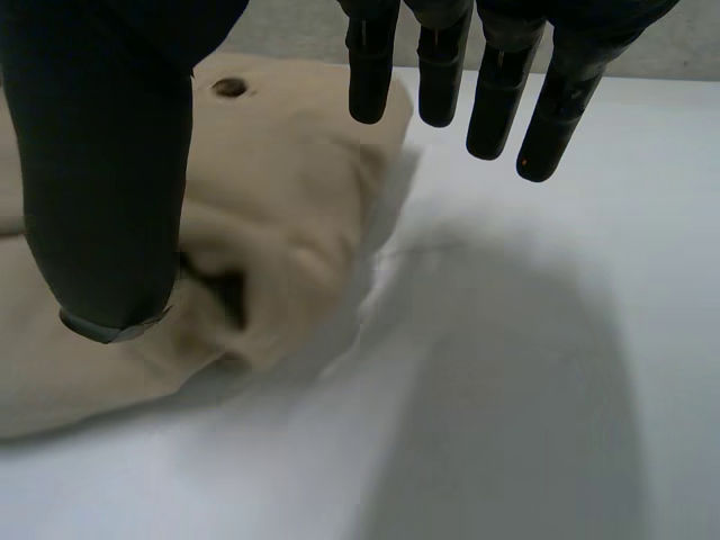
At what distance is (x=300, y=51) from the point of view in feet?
2.353

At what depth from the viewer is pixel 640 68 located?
541 mm

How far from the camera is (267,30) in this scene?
0.723m

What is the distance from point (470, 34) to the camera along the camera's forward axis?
60.0 centimetres

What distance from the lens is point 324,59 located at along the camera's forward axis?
70.9cm

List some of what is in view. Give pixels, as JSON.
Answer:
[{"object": "trousers", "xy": [271, 236]}]

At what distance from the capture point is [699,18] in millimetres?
498
